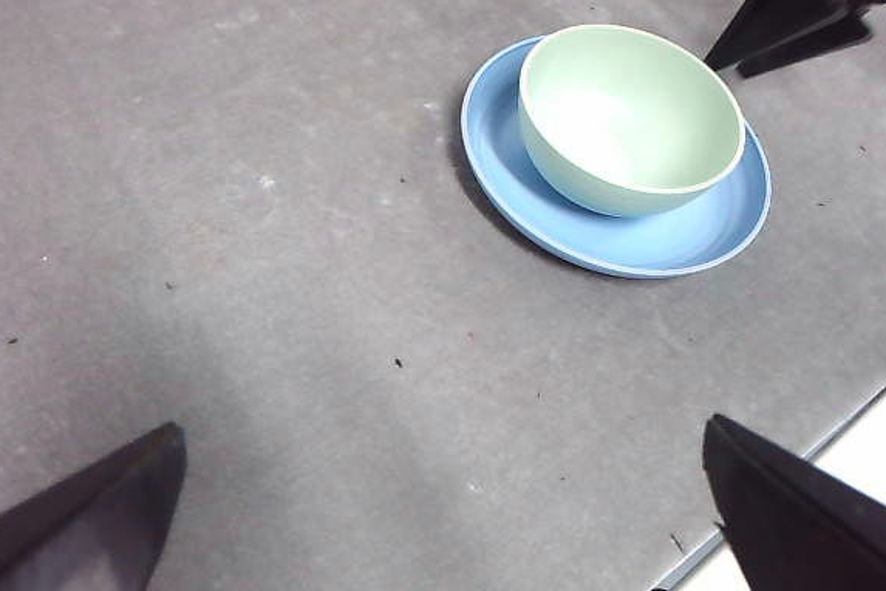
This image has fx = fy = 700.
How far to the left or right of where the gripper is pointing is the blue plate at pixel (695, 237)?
Right: 151 mm
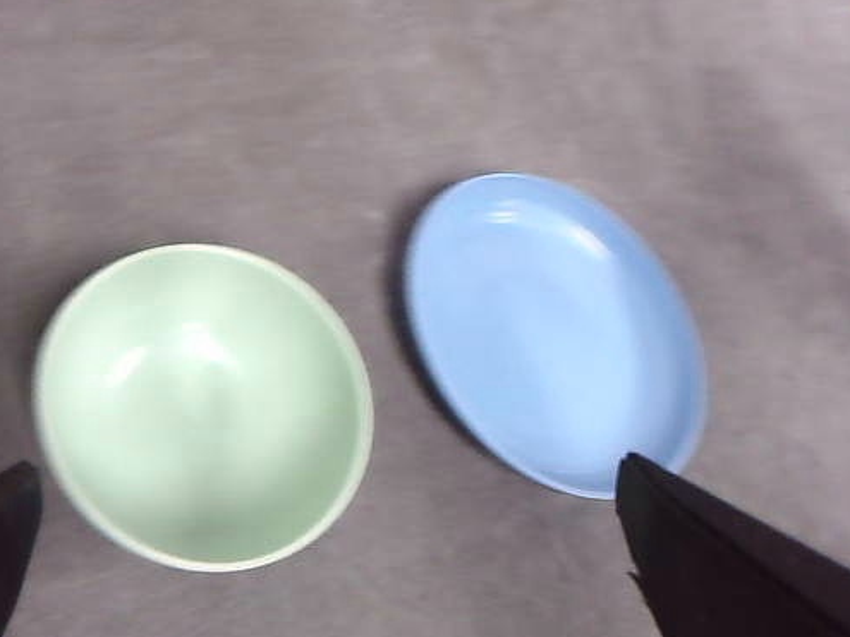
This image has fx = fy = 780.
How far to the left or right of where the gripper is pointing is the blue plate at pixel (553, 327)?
Right: 134 mm
